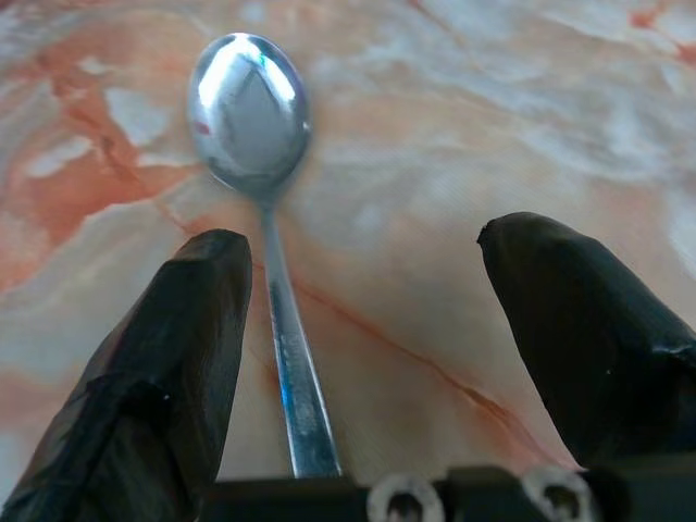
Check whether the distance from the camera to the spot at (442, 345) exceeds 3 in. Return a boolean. True
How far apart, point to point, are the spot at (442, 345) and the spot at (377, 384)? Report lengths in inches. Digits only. 0.8
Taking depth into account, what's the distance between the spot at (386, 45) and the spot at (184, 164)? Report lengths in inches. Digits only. 3.9
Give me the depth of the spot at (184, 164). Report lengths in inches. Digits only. 6.4
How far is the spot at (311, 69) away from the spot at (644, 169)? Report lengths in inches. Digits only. 5.1
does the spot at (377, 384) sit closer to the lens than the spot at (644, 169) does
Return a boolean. True
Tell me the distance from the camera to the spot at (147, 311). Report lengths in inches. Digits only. 2.5
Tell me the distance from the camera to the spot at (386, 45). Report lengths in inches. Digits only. 7.2
